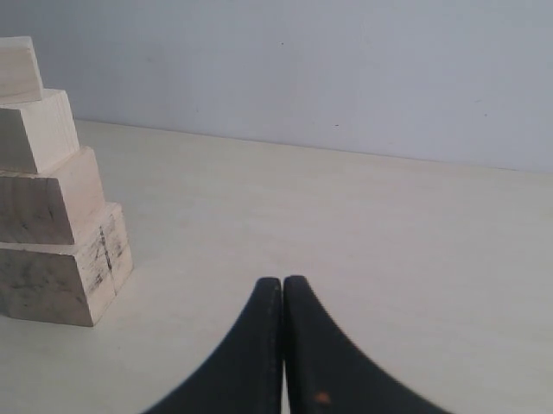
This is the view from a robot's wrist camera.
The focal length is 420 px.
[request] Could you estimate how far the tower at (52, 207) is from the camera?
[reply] ~12.7 inches
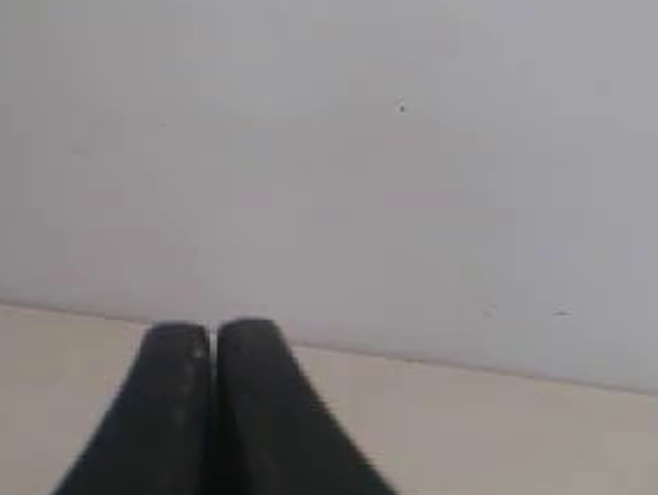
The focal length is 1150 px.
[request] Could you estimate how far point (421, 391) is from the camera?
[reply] ~28.2 inches
